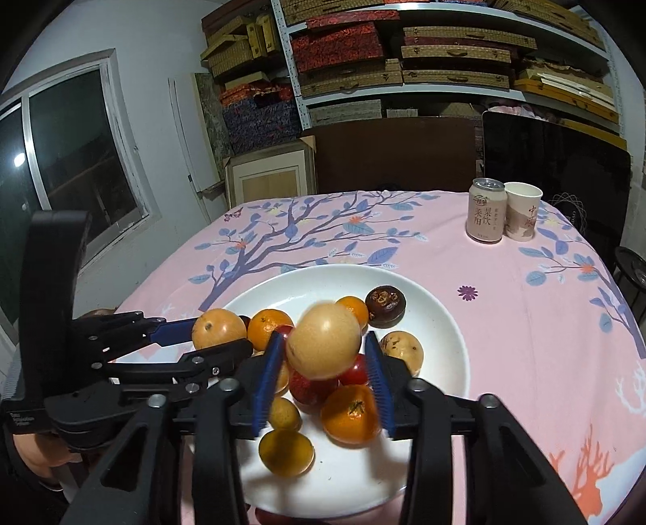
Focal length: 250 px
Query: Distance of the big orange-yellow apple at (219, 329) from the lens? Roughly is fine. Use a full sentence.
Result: The camera sees the big orange-yellow apple at (219, 329) at a depth of 166 millimeters.
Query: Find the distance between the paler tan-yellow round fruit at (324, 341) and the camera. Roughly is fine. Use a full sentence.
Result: Along the camera's viewing axis, the paler tan-yellow round fruit at (324, 341) is 109 millimeters out.
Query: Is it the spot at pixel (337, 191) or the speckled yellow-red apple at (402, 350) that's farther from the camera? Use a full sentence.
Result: In terms of distance to the camera, between the spot at pixel (337, 191) and the speckled yellow-red apple at (402, 350) the larger belongs to the spot at pixel (337, 191).
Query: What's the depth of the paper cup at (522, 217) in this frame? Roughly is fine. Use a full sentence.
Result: Relative to the camera, the paper cup at (522, 217) sits at a depth of 288 millimeters.
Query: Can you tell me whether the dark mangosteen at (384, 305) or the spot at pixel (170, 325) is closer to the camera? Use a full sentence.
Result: Looking at the dark mangosteen at (384, 305) and the spot at pixel (170, 325), the camera sits closer to the spot at pixel (170, 325).
